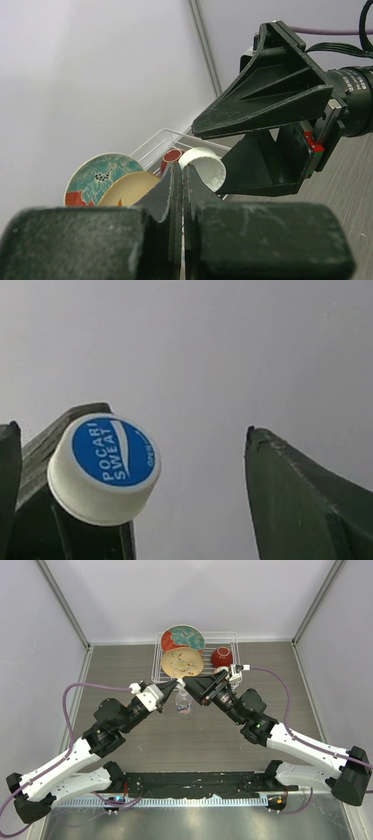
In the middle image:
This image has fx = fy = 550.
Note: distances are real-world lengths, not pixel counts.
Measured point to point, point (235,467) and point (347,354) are 21.1 cm apart.
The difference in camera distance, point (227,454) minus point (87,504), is 60.8 cm.
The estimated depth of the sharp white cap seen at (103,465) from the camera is 14.5 cm.
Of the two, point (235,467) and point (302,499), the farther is point (235,467).
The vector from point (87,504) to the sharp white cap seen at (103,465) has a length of 1.1 cm.
